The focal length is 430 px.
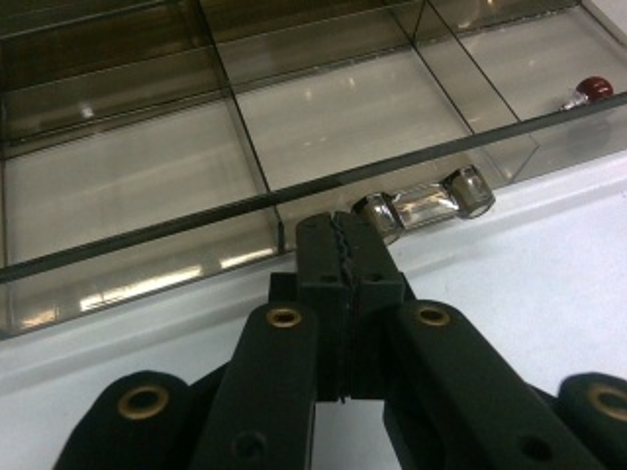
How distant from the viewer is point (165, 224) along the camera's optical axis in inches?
2.94

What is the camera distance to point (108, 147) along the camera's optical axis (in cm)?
13.4

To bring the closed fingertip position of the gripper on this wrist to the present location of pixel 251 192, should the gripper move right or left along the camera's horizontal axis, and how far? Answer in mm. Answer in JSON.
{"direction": "left", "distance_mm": 22}

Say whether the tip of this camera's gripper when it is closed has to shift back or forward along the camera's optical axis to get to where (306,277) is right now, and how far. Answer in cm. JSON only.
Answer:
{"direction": "back", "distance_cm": 4.4}

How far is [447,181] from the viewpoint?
0.314 feet

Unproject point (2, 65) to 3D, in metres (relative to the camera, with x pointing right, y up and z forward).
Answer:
(-0.108, 0.059, 0.141)

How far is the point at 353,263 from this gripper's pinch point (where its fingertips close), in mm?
40

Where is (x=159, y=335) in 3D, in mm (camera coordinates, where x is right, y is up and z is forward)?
(-40, -26, 107)

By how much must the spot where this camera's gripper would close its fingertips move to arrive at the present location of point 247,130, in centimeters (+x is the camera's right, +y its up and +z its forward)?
(-2.5, 4.2, 2.3)

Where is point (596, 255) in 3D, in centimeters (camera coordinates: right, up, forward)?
(7.8, -0.6, 12.1)

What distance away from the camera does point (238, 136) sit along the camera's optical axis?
0.137 m

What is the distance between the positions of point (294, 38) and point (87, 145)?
0.272ft

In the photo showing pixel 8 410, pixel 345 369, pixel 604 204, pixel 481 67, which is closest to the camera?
pixel 345 369

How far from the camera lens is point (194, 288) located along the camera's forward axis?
0.112 metres

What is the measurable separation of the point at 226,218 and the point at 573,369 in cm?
9.1

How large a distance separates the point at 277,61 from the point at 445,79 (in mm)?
60

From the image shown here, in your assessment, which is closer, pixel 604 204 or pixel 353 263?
pixel 353 263

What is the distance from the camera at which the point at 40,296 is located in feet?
0.265

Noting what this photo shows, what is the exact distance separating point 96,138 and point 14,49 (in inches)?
1.89

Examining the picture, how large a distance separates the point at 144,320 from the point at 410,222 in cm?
7.2

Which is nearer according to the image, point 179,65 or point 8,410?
point 8,410

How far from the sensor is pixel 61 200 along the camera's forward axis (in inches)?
4.90

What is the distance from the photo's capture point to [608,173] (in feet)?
0.441

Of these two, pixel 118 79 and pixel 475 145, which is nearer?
pixel 475 145

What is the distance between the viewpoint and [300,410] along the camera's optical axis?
0.157 ft

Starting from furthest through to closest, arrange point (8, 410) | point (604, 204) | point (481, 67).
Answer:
point (481, 67) → point (604, 204) → point (8, 410)

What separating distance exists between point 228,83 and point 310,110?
0.029 m
